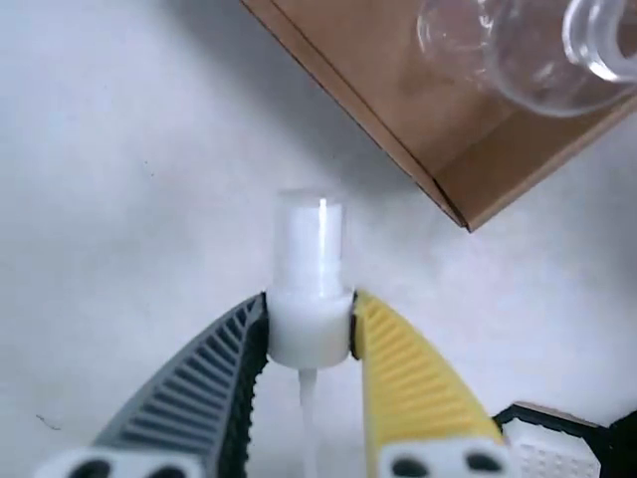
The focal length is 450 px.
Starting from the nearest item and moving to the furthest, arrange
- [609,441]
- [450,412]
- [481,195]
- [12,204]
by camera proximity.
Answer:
1. [450,412]
2. [481,195]
3. [12,204]
4. [609,441]

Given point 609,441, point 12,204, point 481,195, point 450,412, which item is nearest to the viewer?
point 450,412

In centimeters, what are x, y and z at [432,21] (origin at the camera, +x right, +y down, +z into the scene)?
(4.5, -8.7, 18.1)

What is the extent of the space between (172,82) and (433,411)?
0.169 m

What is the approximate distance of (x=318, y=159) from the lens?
20.6cm

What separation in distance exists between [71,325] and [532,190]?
0.799 ft

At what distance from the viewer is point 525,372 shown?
0.823ft

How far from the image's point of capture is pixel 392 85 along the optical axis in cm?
19.2

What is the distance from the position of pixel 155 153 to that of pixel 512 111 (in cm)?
15.9

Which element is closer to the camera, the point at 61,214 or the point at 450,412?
the point at 450,412

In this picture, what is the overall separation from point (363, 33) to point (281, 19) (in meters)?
0.036

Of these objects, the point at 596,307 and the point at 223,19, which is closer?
the point at 223,19

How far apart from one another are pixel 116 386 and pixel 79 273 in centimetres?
7.1

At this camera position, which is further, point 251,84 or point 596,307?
point 596,307

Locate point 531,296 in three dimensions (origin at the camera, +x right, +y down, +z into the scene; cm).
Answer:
(11.0, 2.9, 23.2)

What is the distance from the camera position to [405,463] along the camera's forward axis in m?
0.076

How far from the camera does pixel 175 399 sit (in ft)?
0.293

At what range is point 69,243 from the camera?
22.2 cm

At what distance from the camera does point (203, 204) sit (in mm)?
214

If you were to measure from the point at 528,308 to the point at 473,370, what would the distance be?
47 millimetres

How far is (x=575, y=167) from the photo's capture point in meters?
0.208

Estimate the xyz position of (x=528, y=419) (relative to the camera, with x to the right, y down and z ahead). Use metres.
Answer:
(0.120, 0.103, 0.259)

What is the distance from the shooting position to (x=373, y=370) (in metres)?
0.103
